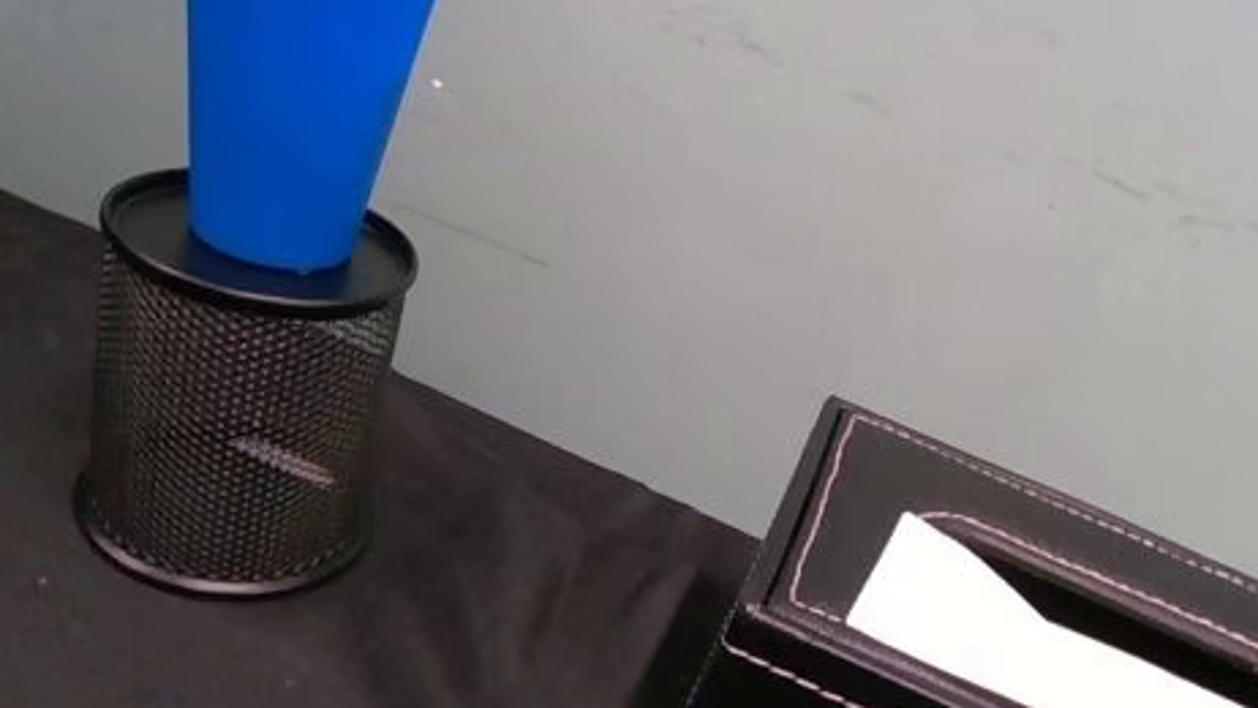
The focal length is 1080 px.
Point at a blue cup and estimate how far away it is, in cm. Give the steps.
Position in the image: (306, 4)
Opposite edges: (190, 60), (393, 122)
Size in the image = √((393 - 190)² + (122 - 60)²) = 212 px
True size ≈ 5.0 cm
Depth = focal length · true size / size in the image = 1080 · 5.0 / 212 = 25.5 cm
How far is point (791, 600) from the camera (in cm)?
22.2
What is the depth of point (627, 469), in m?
0.777
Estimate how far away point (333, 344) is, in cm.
27.6
